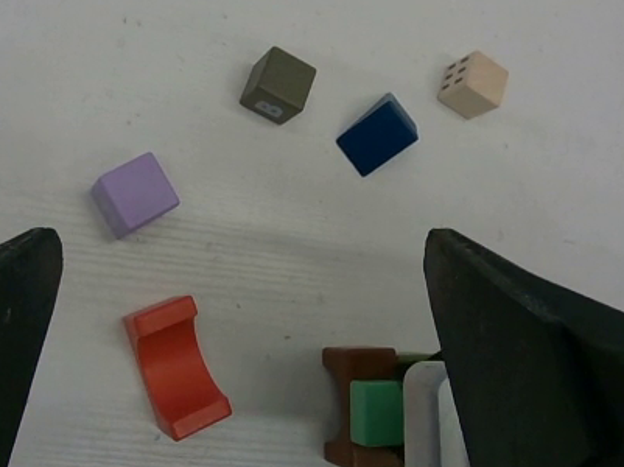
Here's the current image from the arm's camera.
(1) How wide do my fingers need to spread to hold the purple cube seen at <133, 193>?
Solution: approximately 3.6cm
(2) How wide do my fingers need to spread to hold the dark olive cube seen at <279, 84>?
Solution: approximately 3.4cm
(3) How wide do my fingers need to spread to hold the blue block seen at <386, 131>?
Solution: approximately 3.0cm
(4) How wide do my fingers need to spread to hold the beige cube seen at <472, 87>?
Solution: approximately 3.9cm
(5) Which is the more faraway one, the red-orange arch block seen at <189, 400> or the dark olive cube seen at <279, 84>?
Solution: the dark olive cube
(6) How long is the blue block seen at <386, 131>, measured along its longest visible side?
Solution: approximately 4.4cm
